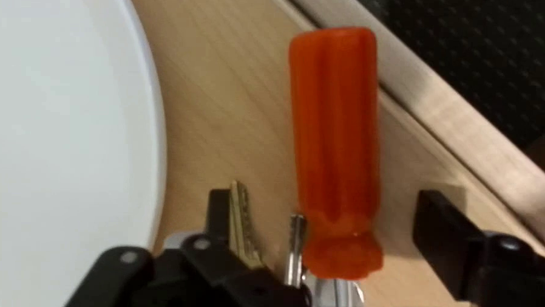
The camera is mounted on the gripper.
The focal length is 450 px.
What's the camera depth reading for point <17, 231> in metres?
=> 0.228 metres
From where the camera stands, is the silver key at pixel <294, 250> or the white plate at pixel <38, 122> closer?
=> The silver key
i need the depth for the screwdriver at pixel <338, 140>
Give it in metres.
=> 0.157 metres
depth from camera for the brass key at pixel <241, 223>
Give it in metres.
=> 0.180 metres
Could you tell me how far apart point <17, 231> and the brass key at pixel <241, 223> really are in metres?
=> 0.132 metres
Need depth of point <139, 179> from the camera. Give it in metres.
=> 0.190 metres
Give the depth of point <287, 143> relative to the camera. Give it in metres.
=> 0.176 metres
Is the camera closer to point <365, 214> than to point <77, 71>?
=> Yep
